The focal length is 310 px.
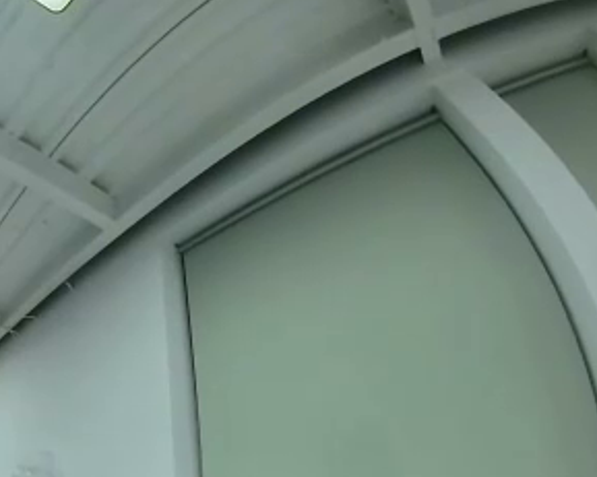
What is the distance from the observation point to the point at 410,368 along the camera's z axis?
1.105 m

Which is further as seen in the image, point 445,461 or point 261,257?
point 261,257

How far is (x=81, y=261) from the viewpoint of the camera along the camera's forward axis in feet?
5.842

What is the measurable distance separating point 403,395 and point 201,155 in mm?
1386

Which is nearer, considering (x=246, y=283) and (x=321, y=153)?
(x=246, y=283)

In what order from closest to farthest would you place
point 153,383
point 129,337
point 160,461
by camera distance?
point 160,461 → point 153,383 → point 129,337

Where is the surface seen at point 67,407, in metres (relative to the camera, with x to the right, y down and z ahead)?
(-1.364, 0.986, 1.336)

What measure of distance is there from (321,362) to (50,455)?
179.5cm

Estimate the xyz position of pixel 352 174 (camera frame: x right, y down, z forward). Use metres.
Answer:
(0.261, -0.308, 1.664)

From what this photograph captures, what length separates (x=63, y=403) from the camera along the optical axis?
4.501ft

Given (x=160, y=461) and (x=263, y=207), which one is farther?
(x=263, y=207)

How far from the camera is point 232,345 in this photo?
1.386 m

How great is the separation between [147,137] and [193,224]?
0.537m

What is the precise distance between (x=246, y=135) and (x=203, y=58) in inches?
16.19

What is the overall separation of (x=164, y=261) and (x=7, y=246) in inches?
51.24

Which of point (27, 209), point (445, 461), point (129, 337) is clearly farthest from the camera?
point (27, 209)

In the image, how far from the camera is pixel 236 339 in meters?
1.394

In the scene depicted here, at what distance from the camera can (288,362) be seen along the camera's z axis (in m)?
1.255

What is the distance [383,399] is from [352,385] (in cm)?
12.4

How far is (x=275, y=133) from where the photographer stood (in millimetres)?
1723

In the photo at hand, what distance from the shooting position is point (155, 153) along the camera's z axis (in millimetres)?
1687

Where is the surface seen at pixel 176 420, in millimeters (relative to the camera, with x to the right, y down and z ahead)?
(-482, 770, 1116)

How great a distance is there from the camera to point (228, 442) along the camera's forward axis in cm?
112.5
